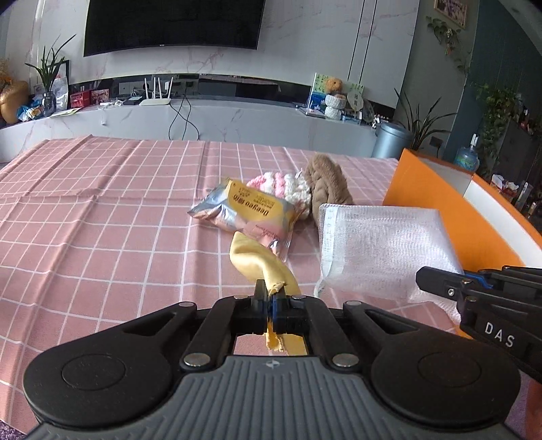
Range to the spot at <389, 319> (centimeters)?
8.2 cm
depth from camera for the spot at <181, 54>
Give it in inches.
51.3 in
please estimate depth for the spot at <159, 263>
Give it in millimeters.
248 mm
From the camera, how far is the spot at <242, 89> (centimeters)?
153.7 cm
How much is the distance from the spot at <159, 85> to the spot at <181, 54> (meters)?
0.257 m
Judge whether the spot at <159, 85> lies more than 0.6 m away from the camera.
Yes
